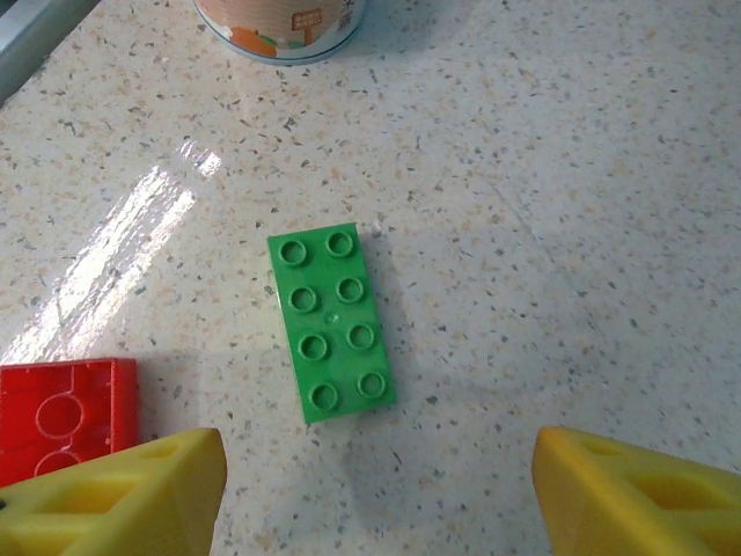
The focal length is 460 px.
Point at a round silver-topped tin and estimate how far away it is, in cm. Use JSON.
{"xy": [279, 23], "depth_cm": 16.5}
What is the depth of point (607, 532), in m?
0.066
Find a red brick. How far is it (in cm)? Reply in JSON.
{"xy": [58, 418], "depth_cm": 13.2}
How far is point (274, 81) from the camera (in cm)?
18.4
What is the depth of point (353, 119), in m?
0.187
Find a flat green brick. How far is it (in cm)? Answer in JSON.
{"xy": [332, 321], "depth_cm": 15.1}
